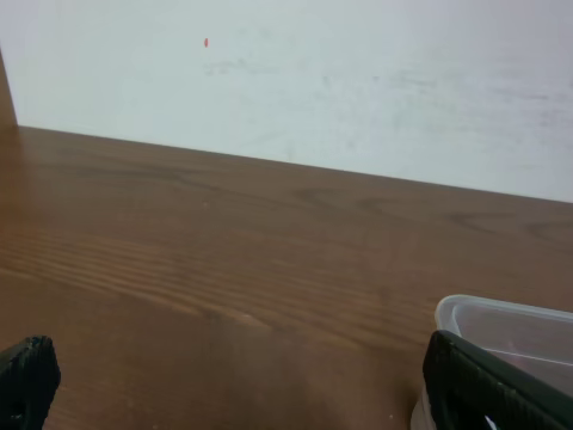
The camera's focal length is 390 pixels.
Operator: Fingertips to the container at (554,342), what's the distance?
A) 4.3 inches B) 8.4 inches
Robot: B
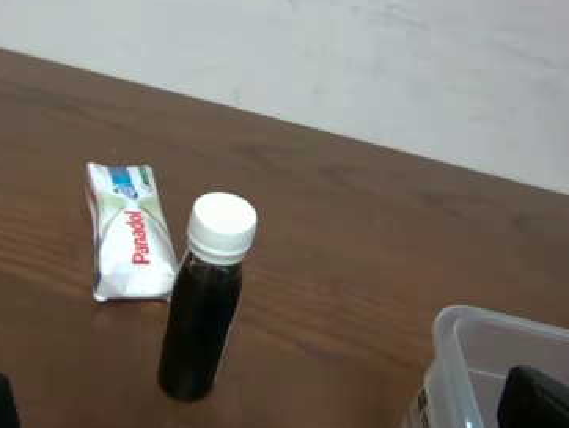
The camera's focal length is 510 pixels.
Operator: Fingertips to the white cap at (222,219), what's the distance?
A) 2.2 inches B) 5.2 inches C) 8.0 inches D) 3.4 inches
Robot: B
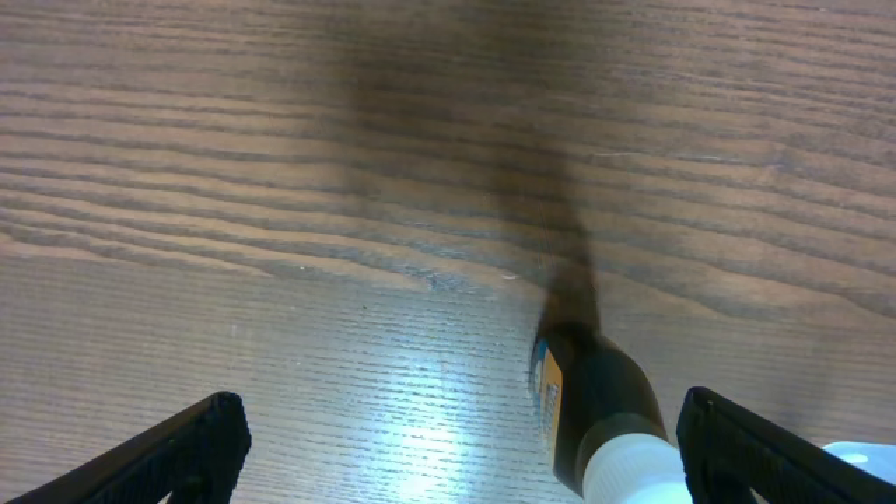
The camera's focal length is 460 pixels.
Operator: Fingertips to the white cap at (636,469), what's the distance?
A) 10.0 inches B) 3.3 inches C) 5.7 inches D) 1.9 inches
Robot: D
